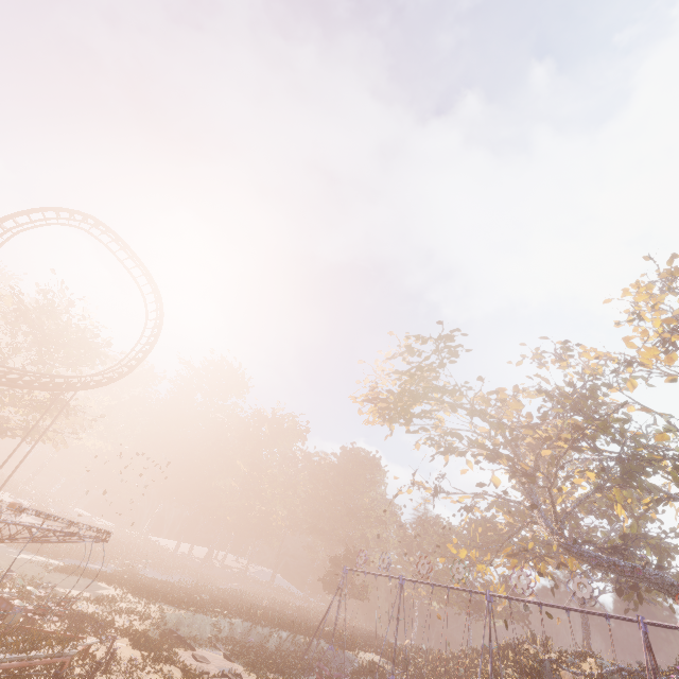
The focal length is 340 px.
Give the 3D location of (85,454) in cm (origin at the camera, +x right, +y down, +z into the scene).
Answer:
(-5955, 2698, 7956)

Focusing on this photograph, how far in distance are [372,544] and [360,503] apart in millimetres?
11065

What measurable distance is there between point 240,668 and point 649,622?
64.9 feet

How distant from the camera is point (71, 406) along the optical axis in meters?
33.9

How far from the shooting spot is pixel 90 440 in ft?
211

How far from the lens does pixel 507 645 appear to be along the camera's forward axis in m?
28.3

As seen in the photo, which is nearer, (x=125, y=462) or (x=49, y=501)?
(x=49, y=501)

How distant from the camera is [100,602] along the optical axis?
21.1 metres

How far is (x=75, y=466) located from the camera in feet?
255

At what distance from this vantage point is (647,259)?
32781mm

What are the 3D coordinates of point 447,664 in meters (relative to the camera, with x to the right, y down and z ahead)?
(9.03, 27.28, 28.48)

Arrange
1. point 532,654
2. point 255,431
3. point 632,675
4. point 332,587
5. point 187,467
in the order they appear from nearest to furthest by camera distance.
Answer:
point 632,675 < point 532,654 < point 332,587 < point 187,467 < point 255,431

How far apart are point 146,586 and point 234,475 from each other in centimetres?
4183

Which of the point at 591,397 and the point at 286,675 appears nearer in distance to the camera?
the point at 286,675

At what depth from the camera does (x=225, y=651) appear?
70.9 feet

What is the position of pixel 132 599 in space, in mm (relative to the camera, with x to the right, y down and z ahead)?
(-14710, 18472, 24078)

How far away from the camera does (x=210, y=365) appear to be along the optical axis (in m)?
77.6

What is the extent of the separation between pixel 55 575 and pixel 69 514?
40.6 meters

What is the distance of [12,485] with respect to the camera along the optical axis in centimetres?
5012

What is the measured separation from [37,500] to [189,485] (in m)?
22.2

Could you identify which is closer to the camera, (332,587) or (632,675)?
(632,675)

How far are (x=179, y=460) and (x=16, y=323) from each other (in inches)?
2026

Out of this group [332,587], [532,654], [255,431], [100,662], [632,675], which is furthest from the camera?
[255,431]
